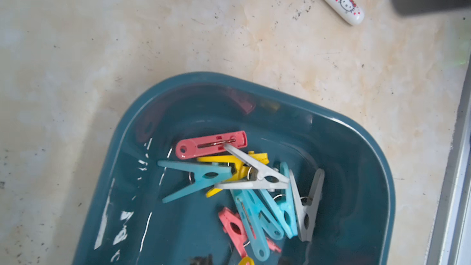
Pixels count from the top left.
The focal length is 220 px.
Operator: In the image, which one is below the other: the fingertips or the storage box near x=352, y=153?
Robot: The fingertips
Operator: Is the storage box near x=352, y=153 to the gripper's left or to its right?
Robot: Right
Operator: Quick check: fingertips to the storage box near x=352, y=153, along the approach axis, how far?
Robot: About 59 mm
